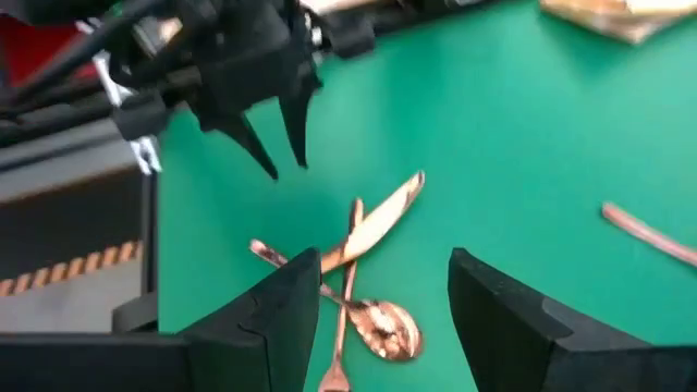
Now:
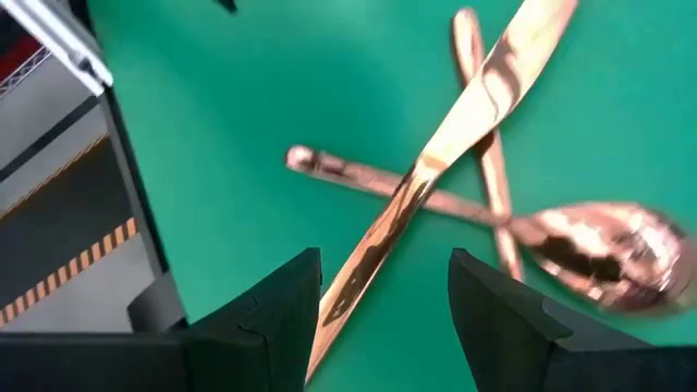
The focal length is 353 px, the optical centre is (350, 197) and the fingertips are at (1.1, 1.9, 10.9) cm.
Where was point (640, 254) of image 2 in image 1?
[405, 335]
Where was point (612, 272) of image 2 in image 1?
[392, 340]
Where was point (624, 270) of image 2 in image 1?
[398, 341]
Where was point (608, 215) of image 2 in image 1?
[394, 311]
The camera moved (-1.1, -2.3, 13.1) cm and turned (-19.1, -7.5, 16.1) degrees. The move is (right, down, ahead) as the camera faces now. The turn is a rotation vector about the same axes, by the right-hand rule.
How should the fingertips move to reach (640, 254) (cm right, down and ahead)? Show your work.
Match in image 1: (405, 335)
Lens distortion: small
With the camera's turn undone = (405, 335) rotated by (19.1, 7.5, -16.1) degrees = (468, 189)
Disparity in x = 468 − 640 = -172 px
Pixels from centre = 468 − 350 = 118 px
Depth = (focal length × move right − pixels from centre × move ahead) ÷ disparity = (353 × (-1.1) − 118 × 13.1) ÷ (-172) = (-388.3 − 1545.8) ÷ (-172) = -1934.1 ÷ (-172) = 11.2 cm
Right of the camera = (x − centre x) × depth ÷ focal length = (640 − 350) × 11.2 ÷ 353 = 9.2 cm
Down from the camera = (y − centre y) × depth ÷ focal length = (254 − 197) × 11.2 ÷ 353 = 1.8 cm
From the fingertips = (right, down, depth) − fingertips = (9.2, 1.8, 11.2) − (1.1, 1.9, 10.9) = (8.1, -0.1, 0.3) cm
Would the fingertips close on that exact spot? no
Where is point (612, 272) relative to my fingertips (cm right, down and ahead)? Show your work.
Match in image 1: (392, 340)
Lens distortion: small
With the camera's turn undone = (392, 340) rotated by (19.1, 7.5, -16.1) degrees = (456, 196)
Disparity in x = 456 − 612 = -156 px
Pixels from centre = 456 − 350 = 106 px
Depth = (focal length × move right − pixels from centre × move ahead) ÷ disparity = (353 × (-1.1) − 106 × 13.1) ÷ (-156) = (-388.3 − 1388.6) ÷ (-156) = -1776.9 ÷ (-156) = 11.4 cm
Right of the camera ≈ 8.6 cm
Down from the camera ≈ 2.5 cm
From the fingertips = (right, down, depth) − fingertips = (8.6, 2.5, 11.4) − (1.1, 1.9, 10.9) = (7.5, 0.6, 0.5) cm
Would the fingertips close on that exact spot? no
